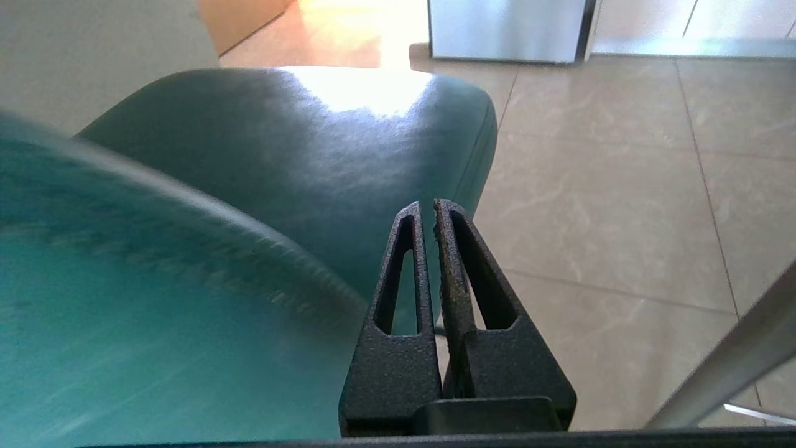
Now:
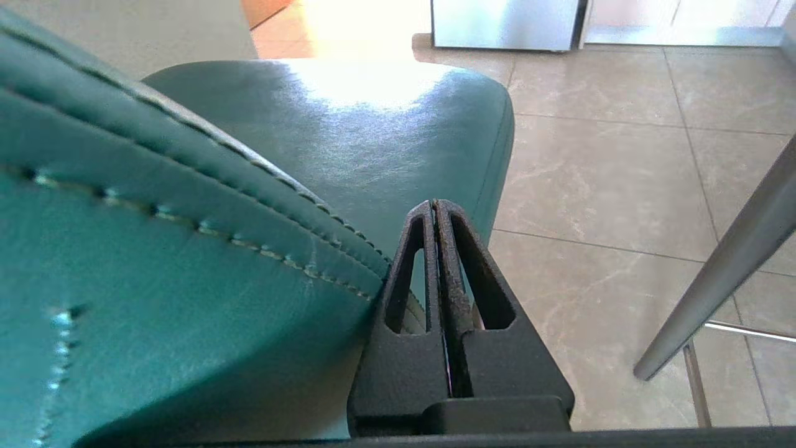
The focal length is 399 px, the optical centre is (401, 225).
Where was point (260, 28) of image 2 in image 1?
[255, 36]
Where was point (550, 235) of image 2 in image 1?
[545, 275]
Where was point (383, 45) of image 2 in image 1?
[380, 55]
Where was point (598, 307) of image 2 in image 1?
[594, 363]
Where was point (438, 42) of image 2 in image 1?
[436, 53]
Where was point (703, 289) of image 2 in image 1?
[708, 381]
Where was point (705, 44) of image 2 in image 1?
[720, 55]
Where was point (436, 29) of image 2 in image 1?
[434, 38]
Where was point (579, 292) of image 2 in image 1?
[574, 343]
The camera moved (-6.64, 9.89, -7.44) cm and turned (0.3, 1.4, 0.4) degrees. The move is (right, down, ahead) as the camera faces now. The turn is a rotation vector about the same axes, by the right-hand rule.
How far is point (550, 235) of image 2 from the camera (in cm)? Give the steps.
Match in image 1: (545, 275)
Lens distortion: small
With the camera's turn undone = (545, 275) rotated by (-0.3, -1.4, -0.4) degrees = (535, 276)
Disparity in y = 276 - 235 = 41 px
Pixels from centre = 276 - 225 = 51 px
Depth = (focal length * move down - pixels from centre * move ahead) / disparity = (399 * 9.89 - 51 * (-7.44)) / 41 = (3946.11 - (-379.44)) / 41 = 4325.55 / 41 = 105.5 cm
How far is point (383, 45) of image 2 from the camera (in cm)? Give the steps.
Match in image 1: (380, 55)
Lens distortion: small
With the camera's turn undone = (380, 55) rotated by (-0.3, -1.4, -0.4) degrees = (369, 57)
Disparity in x = 369 - 383 = -14 px
Pixels from centre = 369 - 401 = -32 px
Depth = (focal length * move right - pixels from centre * move ahead) / disparity = (399 * (-6.64) - (-32) * (-7.44)) / (-14) = (-2649.36 - 238.08) / (-14) = -2887.44 / (-14) = 206.2 cm
